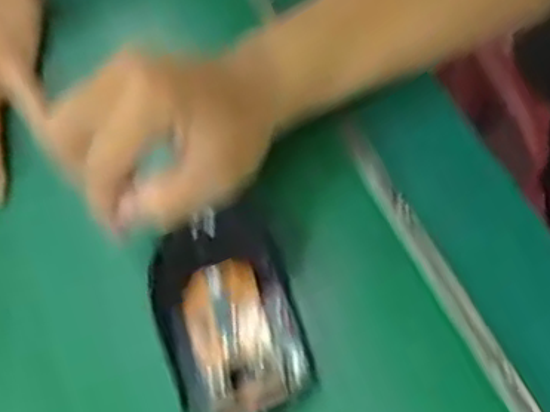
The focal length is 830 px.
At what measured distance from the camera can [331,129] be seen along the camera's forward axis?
0.42 meters

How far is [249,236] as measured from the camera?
424 mm

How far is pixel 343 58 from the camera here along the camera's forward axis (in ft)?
1.35

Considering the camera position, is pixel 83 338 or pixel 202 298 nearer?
pixel 202 298

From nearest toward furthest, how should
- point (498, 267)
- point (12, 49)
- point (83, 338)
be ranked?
1. point (498, 267)
2. point (12, 49)
3. point (83, 338)

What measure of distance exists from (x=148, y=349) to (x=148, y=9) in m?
0.30

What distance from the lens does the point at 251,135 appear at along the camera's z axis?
15.48 inches

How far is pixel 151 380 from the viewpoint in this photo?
638 millimetres

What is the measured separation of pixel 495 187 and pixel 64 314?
319mm

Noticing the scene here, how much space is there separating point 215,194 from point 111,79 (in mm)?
71

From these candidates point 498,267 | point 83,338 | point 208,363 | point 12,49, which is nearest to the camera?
point 208,363

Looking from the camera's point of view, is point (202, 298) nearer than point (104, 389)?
Yes

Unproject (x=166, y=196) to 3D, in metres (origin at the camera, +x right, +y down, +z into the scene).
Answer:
(-0.048, -0.004, 0.379)

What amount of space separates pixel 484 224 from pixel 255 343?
0.13 metres

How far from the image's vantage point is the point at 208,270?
40.8 centimetres

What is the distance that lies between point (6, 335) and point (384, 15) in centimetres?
34.0

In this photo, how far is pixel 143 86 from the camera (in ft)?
1.19

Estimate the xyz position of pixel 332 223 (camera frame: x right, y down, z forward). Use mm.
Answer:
(30, 9, 435)

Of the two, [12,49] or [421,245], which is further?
[12,49]

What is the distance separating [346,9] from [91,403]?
0.36 m

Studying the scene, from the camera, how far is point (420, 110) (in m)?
0.44

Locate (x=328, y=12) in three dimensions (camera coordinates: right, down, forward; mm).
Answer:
(28, -100, 427)

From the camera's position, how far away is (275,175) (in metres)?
0.42
